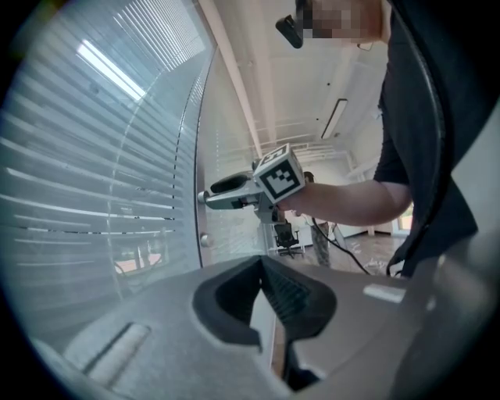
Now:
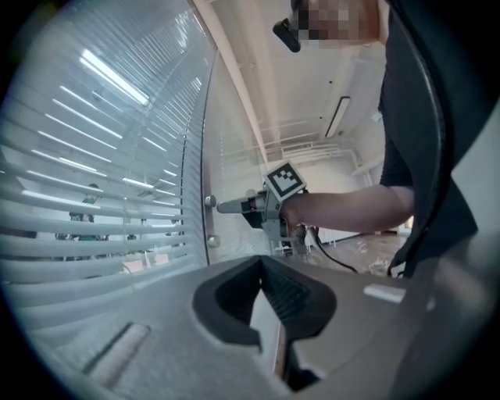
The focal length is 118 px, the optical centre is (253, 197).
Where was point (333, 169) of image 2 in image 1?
[328, 170]
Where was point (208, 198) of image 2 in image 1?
[201, 193]
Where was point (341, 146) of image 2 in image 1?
[337, 148]
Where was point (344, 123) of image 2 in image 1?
[341, 125]
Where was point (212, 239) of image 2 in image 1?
[204, 237]
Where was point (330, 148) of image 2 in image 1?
[325, 150]
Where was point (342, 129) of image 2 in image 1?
[338, 131]
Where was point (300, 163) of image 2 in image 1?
hidden
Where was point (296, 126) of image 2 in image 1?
[292, 127]
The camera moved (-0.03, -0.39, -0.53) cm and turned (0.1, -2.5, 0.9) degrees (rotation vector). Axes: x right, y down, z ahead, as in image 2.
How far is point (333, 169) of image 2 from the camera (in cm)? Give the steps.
In image 1: (328, 170)
Lens distortion: too large to triangulate
Depth by eye ≈ 305.7 cm
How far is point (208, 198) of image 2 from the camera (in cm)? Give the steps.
In image 1: (201, 193)
Lens distortion: small
Corrected for the turn = (201, 193) rotated by (-0.1, 2.5, -0.9) degrees = (207, 194)
Shift in y = 194 - 198 = -4 px, too small to triangulate
Depth by eye ≈ 27.8 cm
